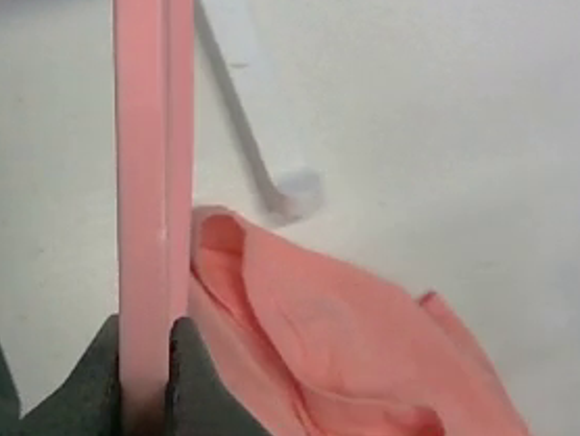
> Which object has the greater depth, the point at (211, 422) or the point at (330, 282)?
the point at (330, 282)
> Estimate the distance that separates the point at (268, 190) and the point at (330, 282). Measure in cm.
6.7 cm
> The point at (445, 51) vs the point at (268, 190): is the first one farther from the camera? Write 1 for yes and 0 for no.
1
